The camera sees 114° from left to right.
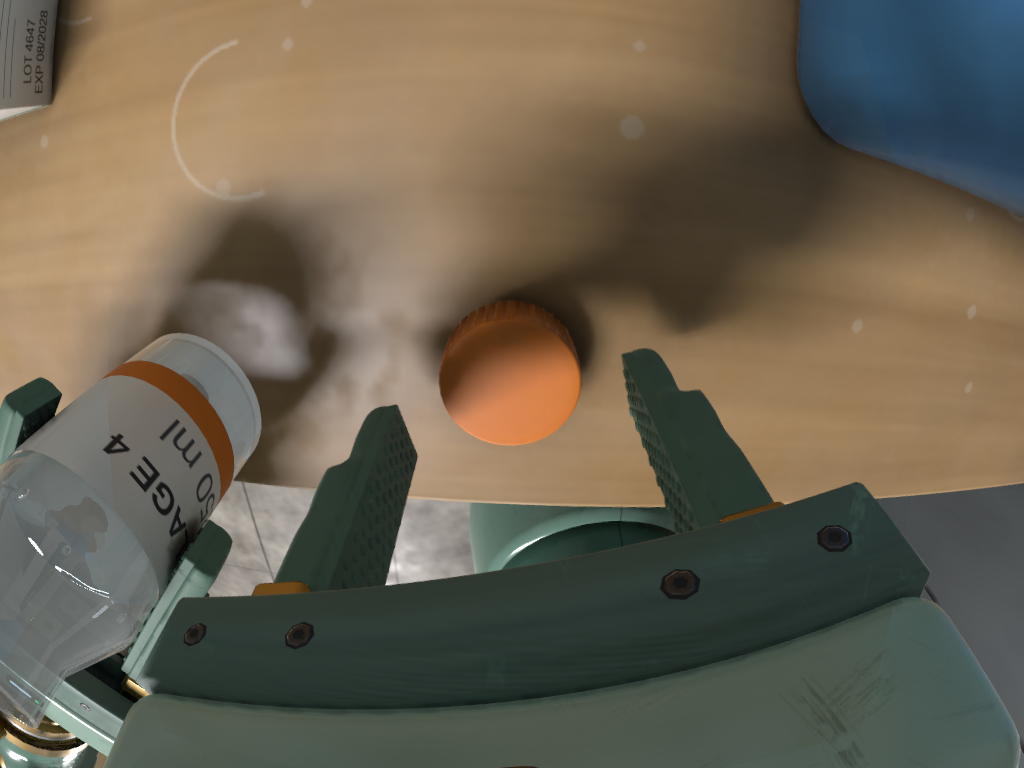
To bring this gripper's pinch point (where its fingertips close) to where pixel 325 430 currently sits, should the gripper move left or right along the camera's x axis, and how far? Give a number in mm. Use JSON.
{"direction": "left", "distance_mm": 73}

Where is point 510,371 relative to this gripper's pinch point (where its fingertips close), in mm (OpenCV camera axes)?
(-1, -11, 6)

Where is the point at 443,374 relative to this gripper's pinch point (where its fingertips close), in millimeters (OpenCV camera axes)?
(-22, -10, 7)

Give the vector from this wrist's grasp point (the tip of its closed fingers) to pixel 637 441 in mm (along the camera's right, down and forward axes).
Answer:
(47, 15, 40)

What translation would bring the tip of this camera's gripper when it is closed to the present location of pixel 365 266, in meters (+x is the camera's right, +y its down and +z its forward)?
(-0.049, -0.046, 0.009)

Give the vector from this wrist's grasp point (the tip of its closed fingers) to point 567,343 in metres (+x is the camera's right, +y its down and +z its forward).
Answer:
(0.016, -0.019, 0.003)

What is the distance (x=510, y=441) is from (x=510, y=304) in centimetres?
4.5

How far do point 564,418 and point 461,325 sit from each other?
45 mm

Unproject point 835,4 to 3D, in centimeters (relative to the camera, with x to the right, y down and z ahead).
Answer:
(9.2, -10.8, 9.7)

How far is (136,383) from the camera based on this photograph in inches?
5.00

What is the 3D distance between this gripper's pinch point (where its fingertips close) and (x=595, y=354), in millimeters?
40

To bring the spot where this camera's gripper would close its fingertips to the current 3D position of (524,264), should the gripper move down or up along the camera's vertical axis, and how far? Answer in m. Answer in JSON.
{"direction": "up", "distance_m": 0.045}

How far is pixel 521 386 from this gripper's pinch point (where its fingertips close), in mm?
11

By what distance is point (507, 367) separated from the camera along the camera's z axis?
158mm

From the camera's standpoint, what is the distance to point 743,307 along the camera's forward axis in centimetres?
16.8

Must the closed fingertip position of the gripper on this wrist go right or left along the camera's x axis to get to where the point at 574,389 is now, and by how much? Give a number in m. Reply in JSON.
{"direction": "right", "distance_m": 0.019}

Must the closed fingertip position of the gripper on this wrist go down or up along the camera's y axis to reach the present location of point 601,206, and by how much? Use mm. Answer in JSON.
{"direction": "up", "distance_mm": 63}

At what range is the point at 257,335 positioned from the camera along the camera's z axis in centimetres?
17.2

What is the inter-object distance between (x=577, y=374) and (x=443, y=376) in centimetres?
4.2

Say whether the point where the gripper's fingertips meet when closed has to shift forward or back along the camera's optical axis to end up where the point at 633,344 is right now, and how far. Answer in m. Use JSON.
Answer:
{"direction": "forward", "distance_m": 0.022}
